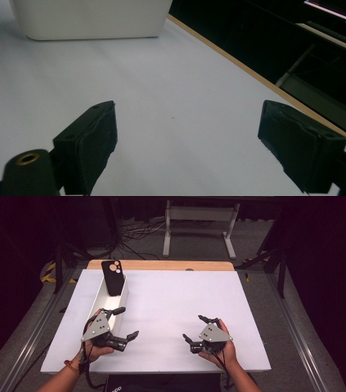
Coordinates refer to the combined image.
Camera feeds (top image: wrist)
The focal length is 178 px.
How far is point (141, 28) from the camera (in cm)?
37.5
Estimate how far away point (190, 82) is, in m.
0.327
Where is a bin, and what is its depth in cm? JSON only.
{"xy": [89, 20], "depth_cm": 29.8}
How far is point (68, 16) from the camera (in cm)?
27.4
